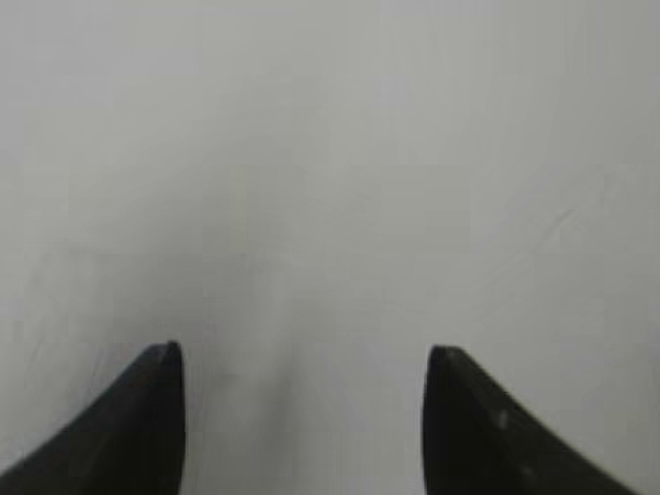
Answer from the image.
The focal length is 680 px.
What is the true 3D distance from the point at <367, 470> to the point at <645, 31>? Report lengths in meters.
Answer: 0.236 meters
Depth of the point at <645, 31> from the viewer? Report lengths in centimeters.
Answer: 32.5 centimeters
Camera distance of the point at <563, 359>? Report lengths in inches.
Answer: 10.7 inches
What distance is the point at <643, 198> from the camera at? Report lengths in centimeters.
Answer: 29.7 centimeters
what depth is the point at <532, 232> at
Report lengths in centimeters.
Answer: 28.6 centimeters
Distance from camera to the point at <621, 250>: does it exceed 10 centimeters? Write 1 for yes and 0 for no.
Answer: 1
